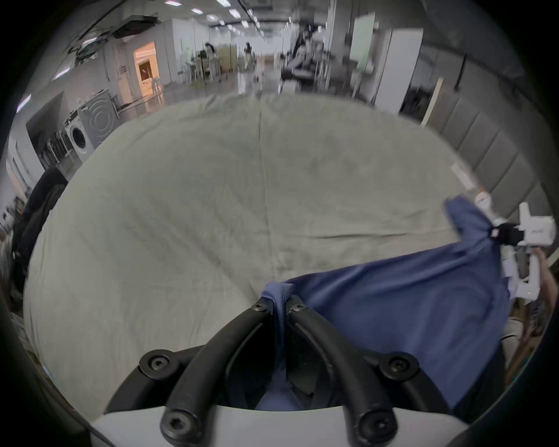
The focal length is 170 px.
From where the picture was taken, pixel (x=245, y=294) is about 6 in away.
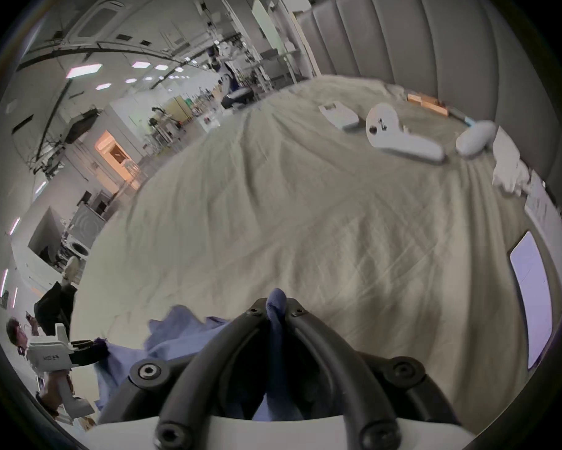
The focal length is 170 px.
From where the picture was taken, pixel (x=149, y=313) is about 9 in away.
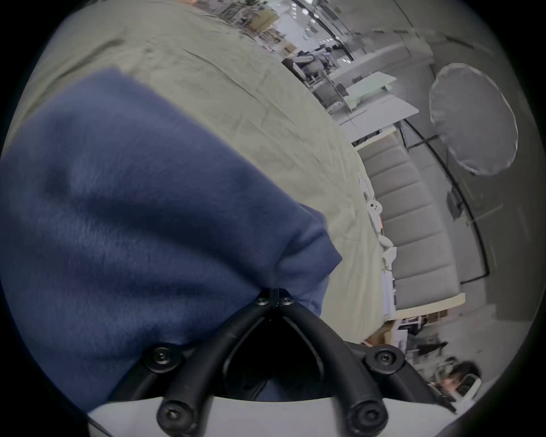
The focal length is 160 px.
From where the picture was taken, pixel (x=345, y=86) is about 97 in away.
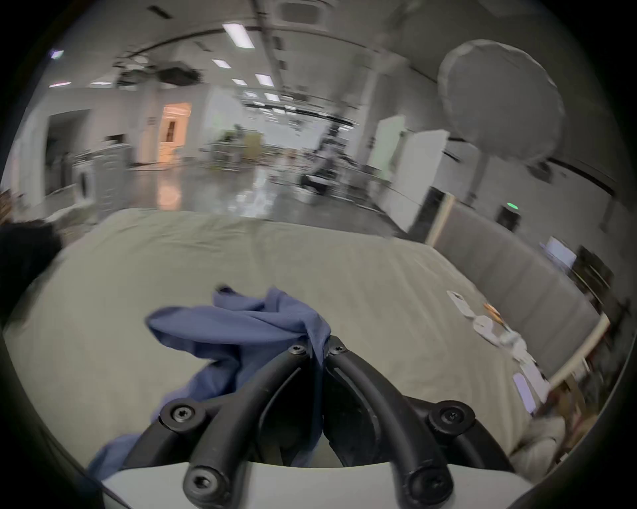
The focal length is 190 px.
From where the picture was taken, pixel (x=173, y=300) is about 14 in away.
